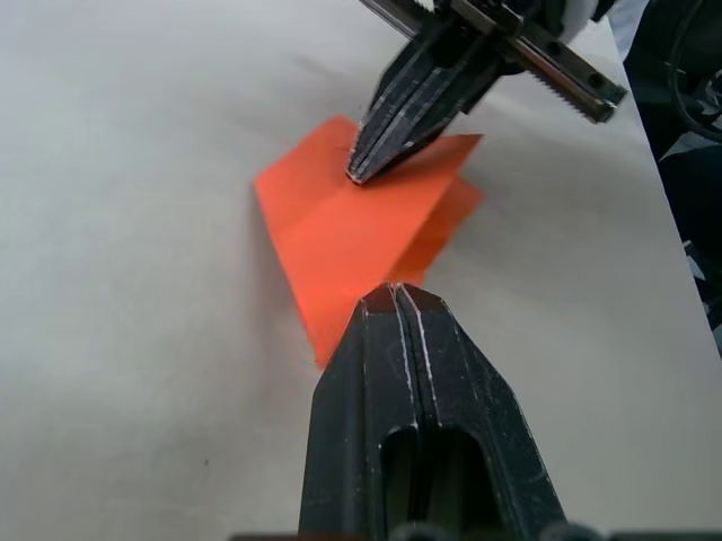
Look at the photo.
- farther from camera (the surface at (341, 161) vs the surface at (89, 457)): The surface at (341, 161).
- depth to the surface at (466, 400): 2.5 in.
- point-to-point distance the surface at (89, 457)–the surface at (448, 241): 5.4 in.
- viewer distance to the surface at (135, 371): 4.8 in.
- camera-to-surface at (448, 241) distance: 7.0 in.
